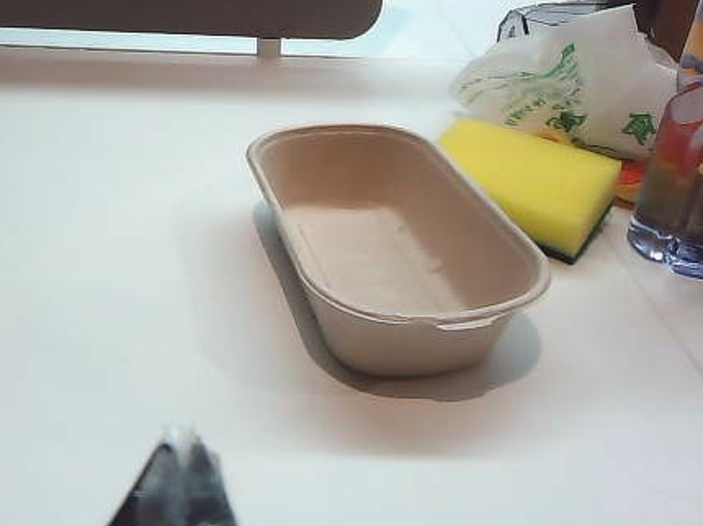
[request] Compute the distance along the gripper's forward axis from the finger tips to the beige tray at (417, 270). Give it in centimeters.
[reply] Roughly 25.4 cm.
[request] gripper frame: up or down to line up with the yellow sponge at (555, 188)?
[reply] Move down.
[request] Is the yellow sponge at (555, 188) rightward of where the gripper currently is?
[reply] Yes.
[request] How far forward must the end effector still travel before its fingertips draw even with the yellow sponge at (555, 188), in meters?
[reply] Approximately 0.295 m.
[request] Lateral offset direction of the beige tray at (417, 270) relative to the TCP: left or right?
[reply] It's right for the beige tray at (417, 270).
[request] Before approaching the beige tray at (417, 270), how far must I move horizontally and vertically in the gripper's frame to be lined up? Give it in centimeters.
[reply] It's 9.6 cm right and 17.5 cm down.
